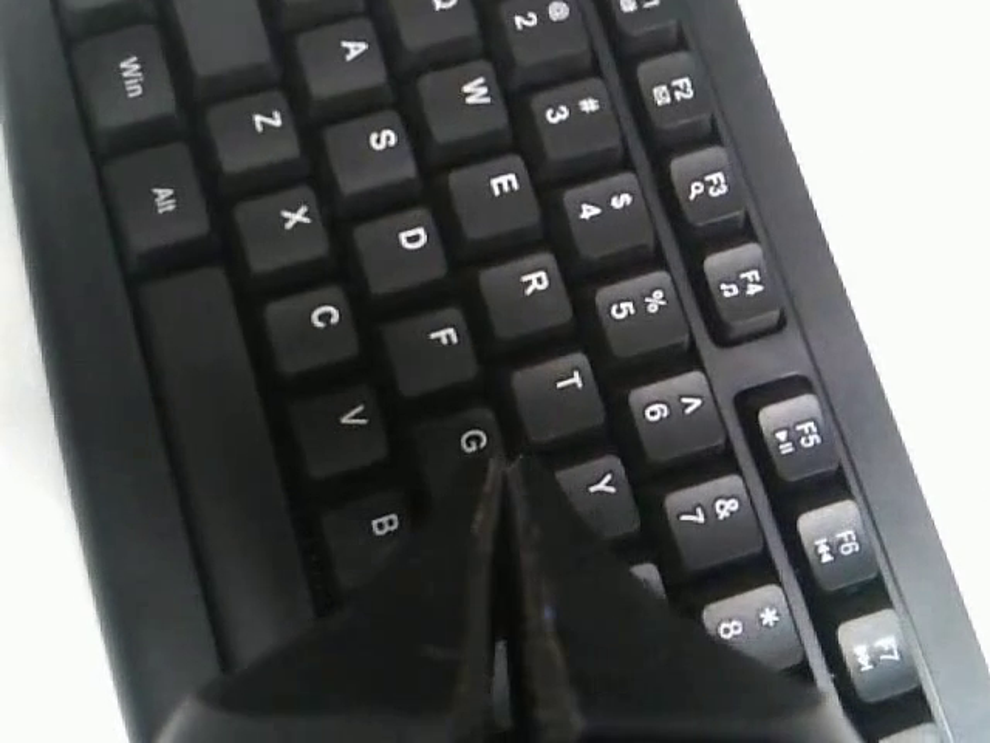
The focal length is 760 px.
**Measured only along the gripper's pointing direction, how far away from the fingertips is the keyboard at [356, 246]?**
3cm

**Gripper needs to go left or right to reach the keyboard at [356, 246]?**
Left

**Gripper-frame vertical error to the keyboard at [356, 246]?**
Up 4cm

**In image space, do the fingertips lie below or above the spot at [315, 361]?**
Below

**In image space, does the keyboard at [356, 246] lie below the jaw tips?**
No

